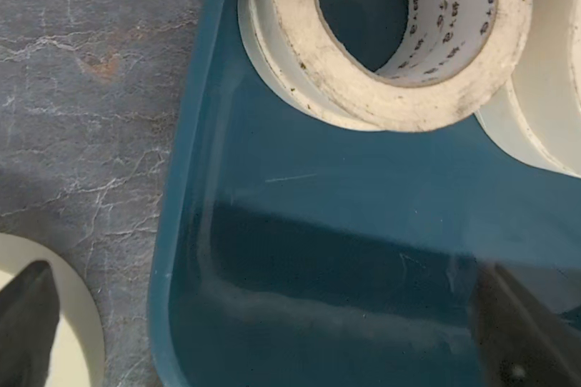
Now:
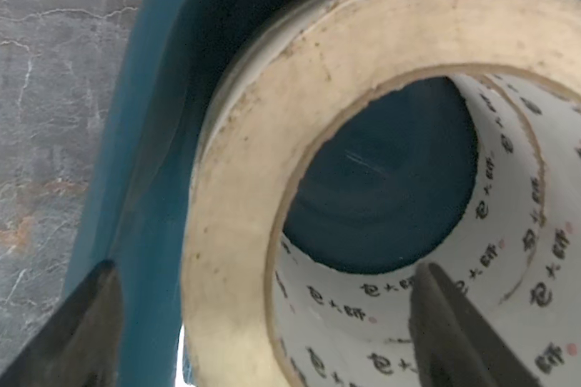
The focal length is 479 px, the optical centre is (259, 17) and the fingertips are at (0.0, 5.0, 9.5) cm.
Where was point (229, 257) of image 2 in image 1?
out of view
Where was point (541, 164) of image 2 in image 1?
out of view
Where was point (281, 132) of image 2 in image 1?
out of view
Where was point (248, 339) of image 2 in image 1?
[306, 9]
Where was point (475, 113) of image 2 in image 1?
out of view
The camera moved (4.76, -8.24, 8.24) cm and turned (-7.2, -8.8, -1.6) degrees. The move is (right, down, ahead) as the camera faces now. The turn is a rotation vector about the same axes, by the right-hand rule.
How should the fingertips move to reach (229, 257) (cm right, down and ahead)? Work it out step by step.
In image 1: out of view, so can't triangulate
Estimated depth ≈ 9.1 cm
Right of the camera ≈ -0.6 cm
Down from the camera ≈ 4.3 cm
Offset = (right, down, depth) - fingertips = (-0.6, 4.3, 9.1) - (0.0, 5.0, 9.5) = (-0.6, -0.7, -0.4) cm
Between the fingers? yes
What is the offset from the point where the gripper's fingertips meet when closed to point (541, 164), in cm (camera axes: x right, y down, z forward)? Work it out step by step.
In image 1: out of view, so can't triangulate
Estimated depth ≈ 12.7 cm
Right of the camera ≈ 7.5 cm
Down from the camera ≈ 3.7 cm
Offset = (right, down, depth) - fingertips = (7.5, 3.7, 12.7) - (0.0, 5.0, 9.5) = (7.5, -1.3, 3.2) cm
Between the fingers? no
